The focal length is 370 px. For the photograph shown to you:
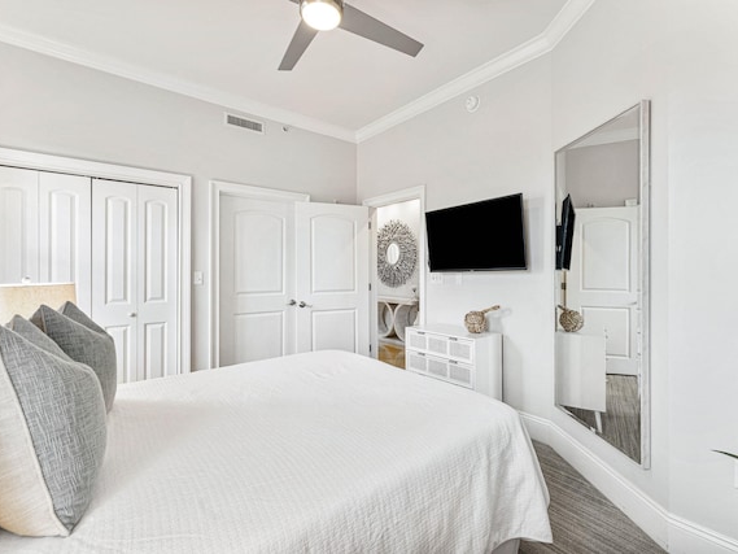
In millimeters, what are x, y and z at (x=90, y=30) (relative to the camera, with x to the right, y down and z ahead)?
(-1850, -1641, 2533)

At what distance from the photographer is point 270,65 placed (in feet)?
9.56

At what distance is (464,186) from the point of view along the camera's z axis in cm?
313

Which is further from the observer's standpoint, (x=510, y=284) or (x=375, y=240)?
(x=375, y=240)

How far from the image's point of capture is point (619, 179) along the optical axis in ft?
6.08

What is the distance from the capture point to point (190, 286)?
10.5ft

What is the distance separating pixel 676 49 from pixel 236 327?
3.62m

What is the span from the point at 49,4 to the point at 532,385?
3976 millimetres

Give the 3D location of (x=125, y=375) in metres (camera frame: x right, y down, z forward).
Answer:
(-1.88, 0.76, 2.94)

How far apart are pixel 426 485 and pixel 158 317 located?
9.21ft

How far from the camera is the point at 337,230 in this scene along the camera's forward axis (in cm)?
400

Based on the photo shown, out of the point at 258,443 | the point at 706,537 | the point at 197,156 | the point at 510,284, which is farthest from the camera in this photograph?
the point at 197,156

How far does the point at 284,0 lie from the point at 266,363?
6.97 ft

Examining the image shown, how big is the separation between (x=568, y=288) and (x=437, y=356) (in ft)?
3.81

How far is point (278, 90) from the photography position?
330cm

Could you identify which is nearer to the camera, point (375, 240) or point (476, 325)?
point (476, 325)

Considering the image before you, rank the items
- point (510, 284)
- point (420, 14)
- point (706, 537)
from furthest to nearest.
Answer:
point (510, 284) → point (420, 14) → point (706, 537)

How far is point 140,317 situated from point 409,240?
3636mm

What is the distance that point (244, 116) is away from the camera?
11.6 ft

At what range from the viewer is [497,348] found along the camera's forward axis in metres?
2.77

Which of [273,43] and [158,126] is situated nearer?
[273,43]

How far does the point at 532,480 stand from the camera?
4.17 ft

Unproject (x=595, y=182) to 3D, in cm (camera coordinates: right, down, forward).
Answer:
(129, -54, 203)
